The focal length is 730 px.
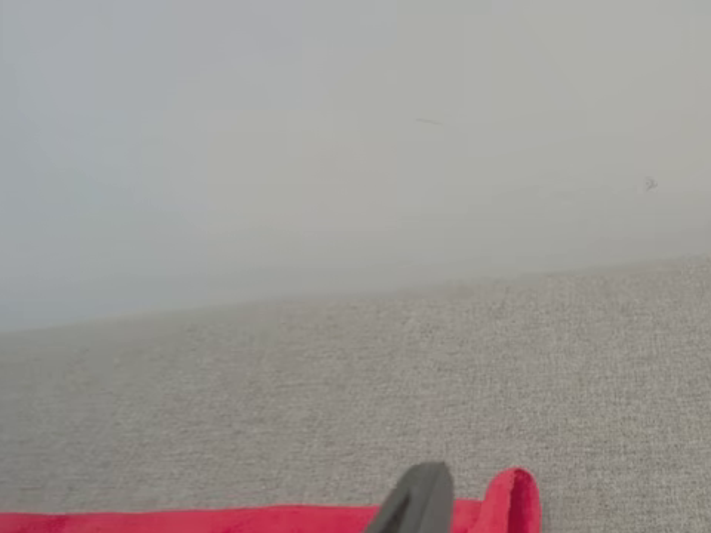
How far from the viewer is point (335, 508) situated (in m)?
0.233

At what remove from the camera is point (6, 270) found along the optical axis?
69.6 centimetres

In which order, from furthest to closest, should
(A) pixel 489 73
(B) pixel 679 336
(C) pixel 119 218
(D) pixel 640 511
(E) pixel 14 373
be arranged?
(C) pixel 119 218 > (A) pixel 489 73 > (E) pixel 14 373 > (B) pixel 679 336 > (D) pixel 640 511

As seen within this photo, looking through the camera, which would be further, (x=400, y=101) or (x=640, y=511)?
(x=400, y=101)

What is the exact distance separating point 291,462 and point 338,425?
23 millimetres

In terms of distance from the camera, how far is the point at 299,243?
62.2 centimetres

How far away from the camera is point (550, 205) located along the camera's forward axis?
0.555 meters

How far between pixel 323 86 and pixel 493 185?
131mm

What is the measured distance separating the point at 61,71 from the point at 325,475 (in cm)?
43.2

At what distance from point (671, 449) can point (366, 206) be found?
15.54 inches

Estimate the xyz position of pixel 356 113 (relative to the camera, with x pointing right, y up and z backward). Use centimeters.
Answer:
(0.4, 10.4, -56.0)

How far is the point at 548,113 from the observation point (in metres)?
0.523

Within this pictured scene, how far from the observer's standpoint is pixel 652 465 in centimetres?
21.7

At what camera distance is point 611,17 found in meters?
0.484

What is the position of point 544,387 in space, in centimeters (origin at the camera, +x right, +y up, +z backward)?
(6.9, -4.4, -27.0)

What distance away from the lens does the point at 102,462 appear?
29.9cm

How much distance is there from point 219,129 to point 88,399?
11.30 inches

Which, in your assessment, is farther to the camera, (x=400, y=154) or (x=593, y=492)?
(x=400, y=154)

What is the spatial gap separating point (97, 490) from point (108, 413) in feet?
0.167

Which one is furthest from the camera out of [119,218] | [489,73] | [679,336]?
[119,218]

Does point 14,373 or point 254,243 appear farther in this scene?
point 254,243

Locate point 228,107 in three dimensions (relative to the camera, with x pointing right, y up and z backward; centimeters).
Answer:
(-8.0, 10.6, -58.2)

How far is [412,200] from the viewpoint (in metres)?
0.581
